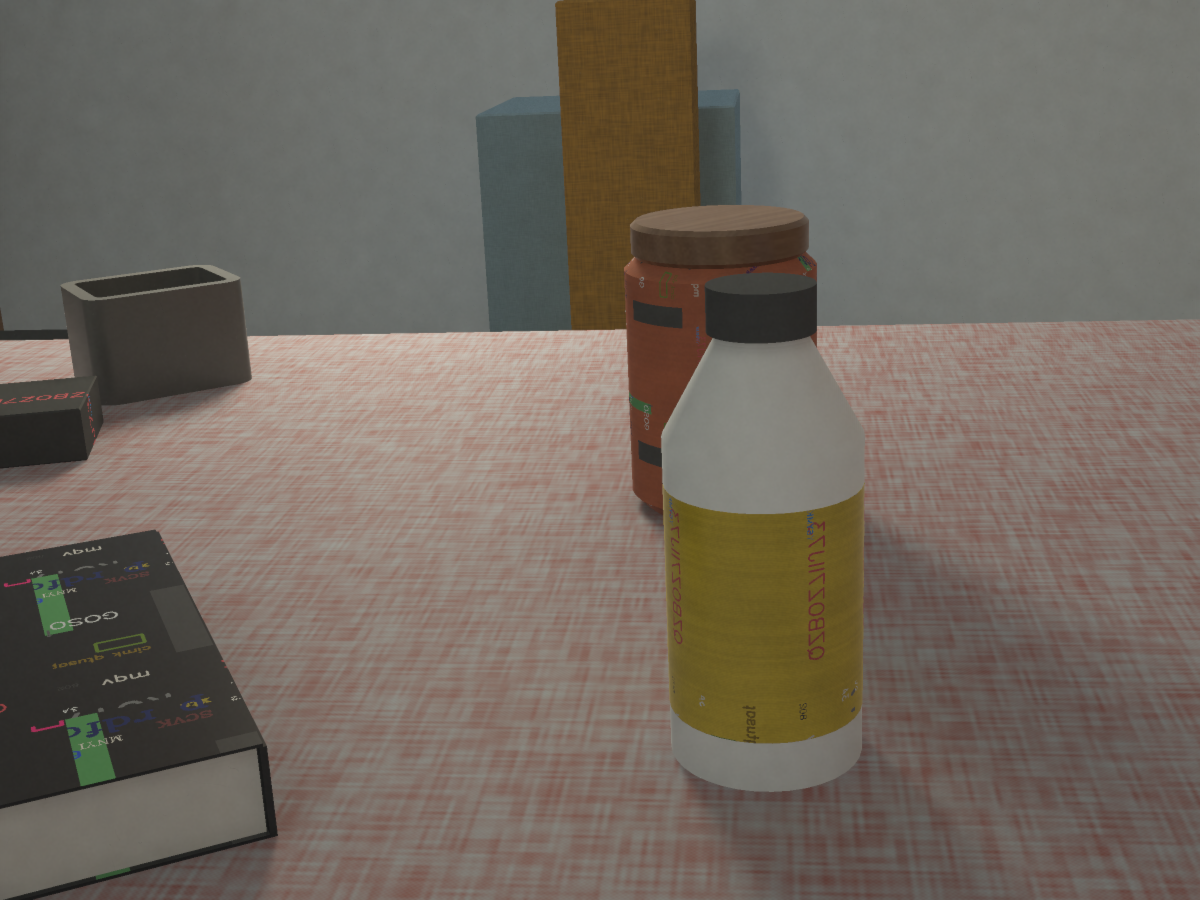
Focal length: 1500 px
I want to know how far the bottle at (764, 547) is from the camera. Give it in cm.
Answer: 39.5 cm.
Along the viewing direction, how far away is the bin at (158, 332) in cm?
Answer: 85.1 cm.
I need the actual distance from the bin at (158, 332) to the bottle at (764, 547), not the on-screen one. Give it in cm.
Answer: 55.0 cm.
